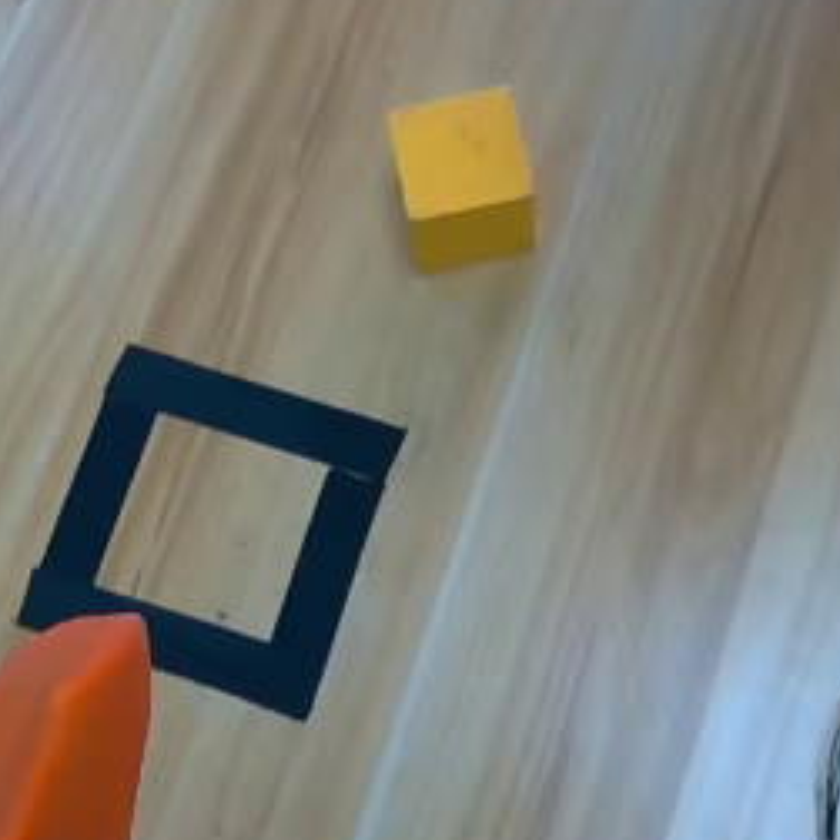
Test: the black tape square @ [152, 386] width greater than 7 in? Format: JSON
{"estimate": false}
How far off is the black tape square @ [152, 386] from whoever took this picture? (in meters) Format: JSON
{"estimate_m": 0.45}
